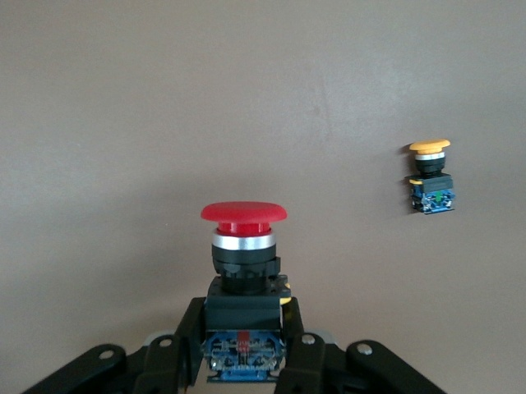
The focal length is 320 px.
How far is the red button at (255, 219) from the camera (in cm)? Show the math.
Real size ~ 3.6 cm
Edge pixels: (204, 219), (284, 219)
Size in pixels = 284 - 204 = 80 px
Distance = focal length * real size / size in pixels = 320 * 3.6 / 80 = 14.4 cm
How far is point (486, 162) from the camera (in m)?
0.36
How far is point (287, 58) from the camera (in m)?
0.34
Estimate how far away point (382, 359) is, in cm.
10.2
